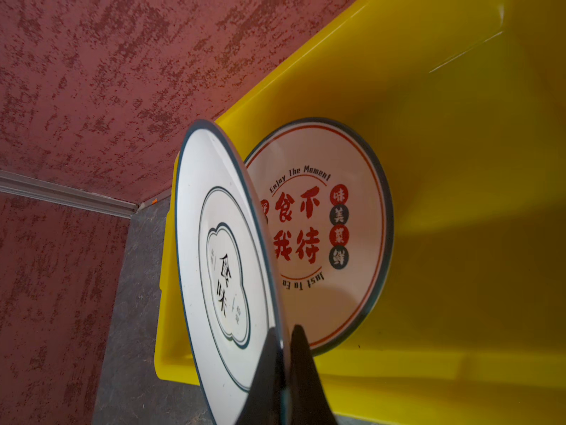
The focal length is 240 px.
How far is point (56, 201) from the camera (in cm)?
58.7
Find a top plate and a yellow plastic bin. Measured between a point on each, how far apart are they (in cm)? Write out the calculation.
Top plate: at (314, 167), depth ~ 23.3 cm
Yellow plastic bin: at (479, 92), depth ~ 19.2 cm
Offset in the image plane ~ 13.8 cm
Depth offset = 23.3 - 19.2 = 4.1 cm
Distance = sqrt(offset in the image plane**2 + depth offset**2) = sqrt(13.8**2 + 4.1**2) = 14.4 cm
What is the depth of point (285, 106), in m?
0.25
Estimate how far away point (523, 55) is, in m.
0.18
